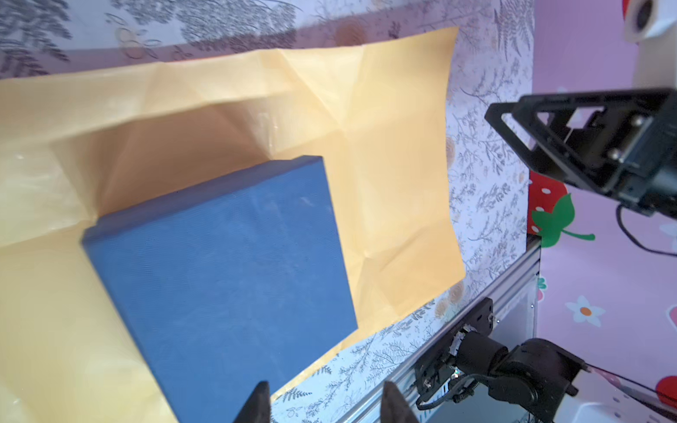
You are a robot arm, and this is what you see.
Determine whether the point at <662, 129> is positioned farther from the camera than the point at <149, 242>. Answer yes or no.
Yes
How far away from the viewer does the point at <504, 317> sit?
About 56.3 centimetres
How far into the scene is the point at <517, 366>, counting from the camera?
About 37.6 centimetres
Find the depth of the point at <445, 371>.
About 44.0 centimetres
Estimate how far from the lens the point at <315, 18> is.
About 24.8 centimetres
